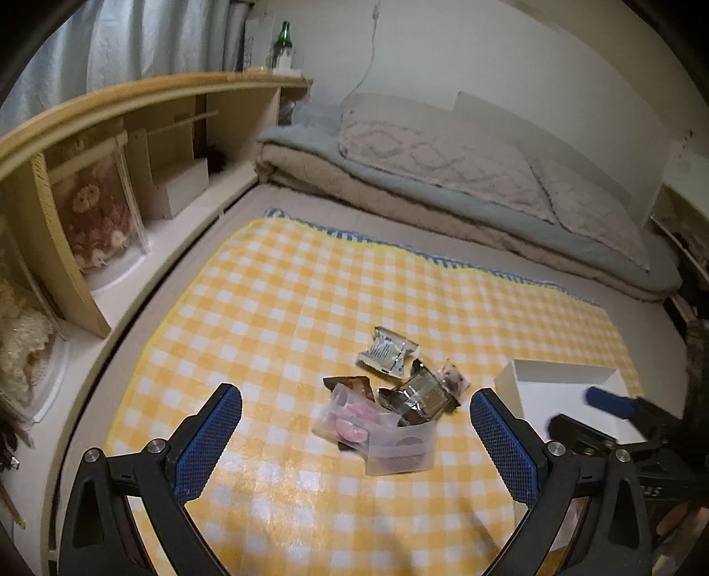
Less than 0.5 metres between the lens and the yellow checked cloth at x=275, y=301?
Yes.
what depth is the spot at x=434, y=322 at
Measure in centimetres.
Roughly 42.7 centimetres.
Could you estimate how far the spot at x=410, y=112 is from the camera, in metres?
Roughly 0.683 metres.
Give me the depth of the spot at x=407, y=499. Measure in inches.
Roughly 9.4 inches.
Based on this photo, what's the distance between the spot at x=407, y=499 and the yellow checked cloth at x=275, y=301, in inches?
Roughly 11.1 inches.
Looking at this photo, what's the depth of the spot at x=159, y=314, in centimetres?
Roughly 30.4 centimetres.
